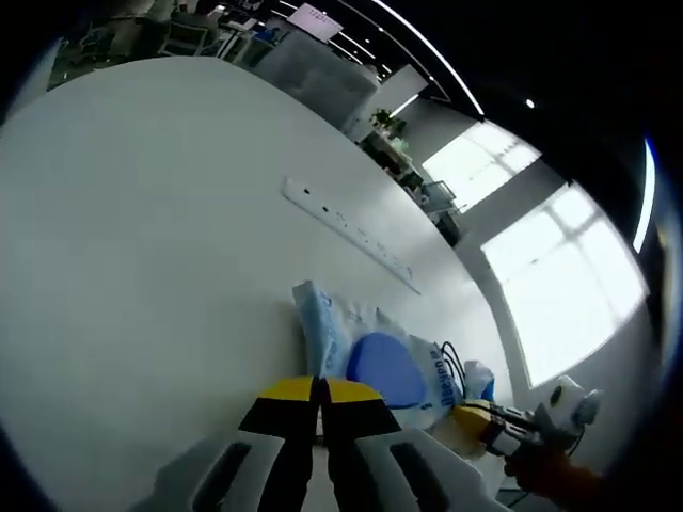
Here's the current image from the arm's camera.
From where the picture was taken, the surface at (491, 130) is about 239.1 cm away.
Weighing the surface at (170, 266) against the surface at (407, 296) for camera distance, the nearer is the surface at (170, 266).
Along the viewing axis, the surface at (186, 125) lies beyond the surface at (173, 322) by 7.9 cm.
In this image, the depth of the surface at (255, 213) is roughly 19.2 cm.
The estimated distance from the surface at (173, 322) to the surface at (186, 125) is 23.1 cm.
